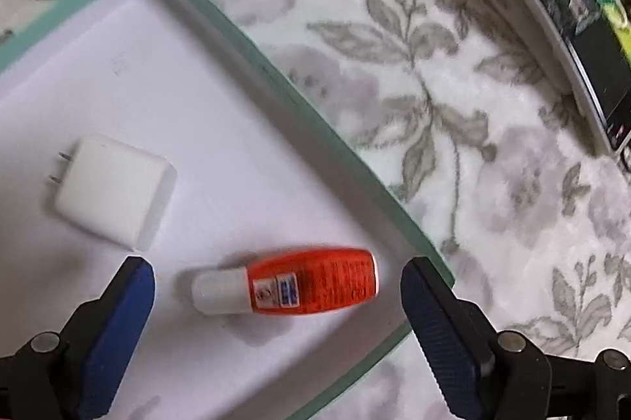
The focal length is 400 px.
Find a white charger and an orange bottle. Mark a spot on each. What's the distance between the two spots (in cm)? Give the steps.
White charger: at (116, 188), depth ≈ 15.4 cm
Orange bottle: at (310, 281), depth ≈ 15.1 cm
Difference across the image ≈ 8.7 cm
Depth difference = 15.4 - 15.1 = 0.3 cm
Straight-line distance = sqrt(difference across the image^2 + depth difference^2) = sqrt(8.7^2 + 0.3^2) = 8.7 cm
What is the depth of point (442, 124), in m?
0.197
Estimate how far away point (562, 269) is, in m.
0.174
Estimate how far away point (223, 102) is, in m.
0.196
